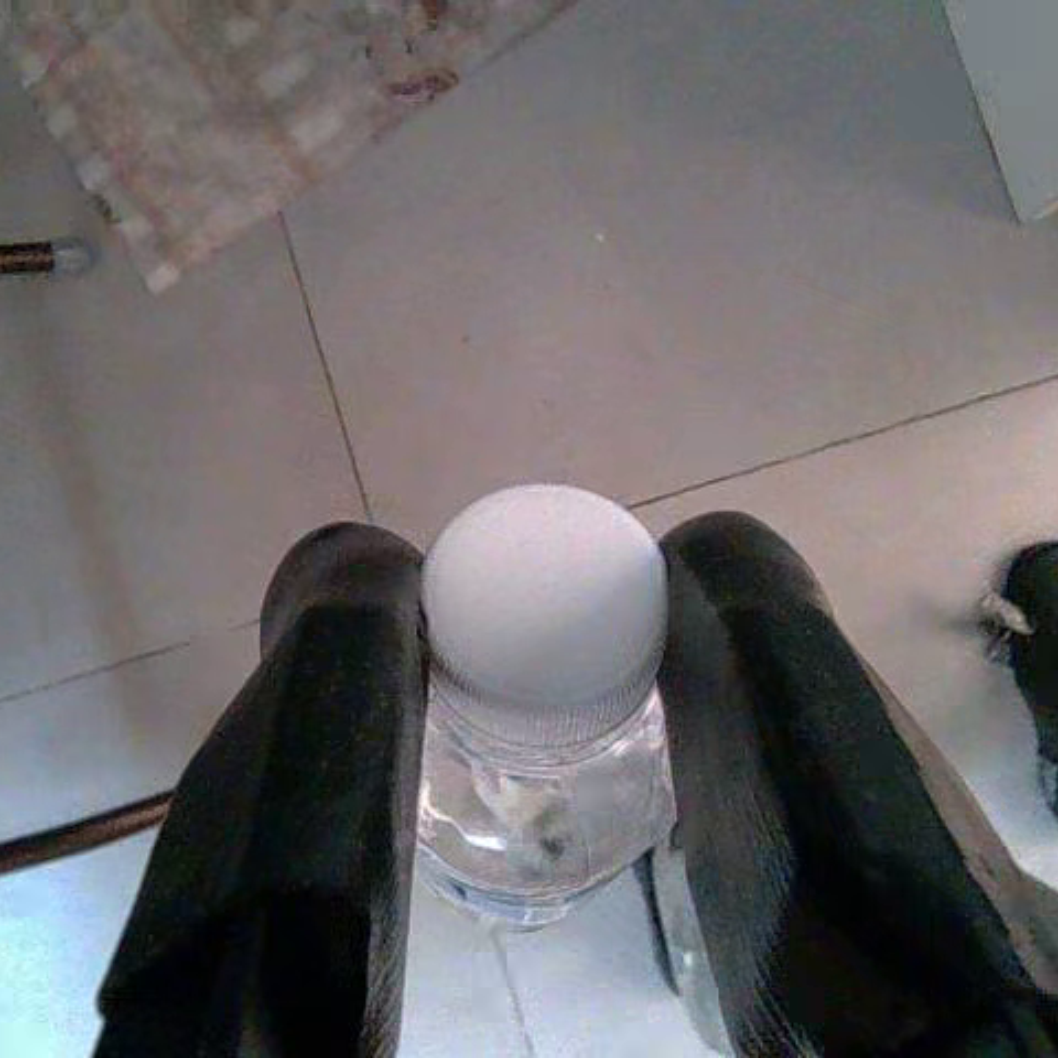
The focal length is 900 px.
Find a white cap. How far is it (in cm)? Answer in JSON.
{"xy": [543, 578], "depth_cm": 9.1}
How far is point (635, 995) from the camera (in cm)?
64.0
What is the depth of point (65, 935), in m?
0.698
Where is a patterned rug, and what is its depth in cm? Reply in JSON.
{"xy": [195, 111], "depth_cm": 67.9}
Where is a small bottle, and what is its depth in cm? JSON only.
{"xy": [547, 787], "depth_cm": 10.8}
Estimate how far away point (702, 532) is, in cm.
9.2
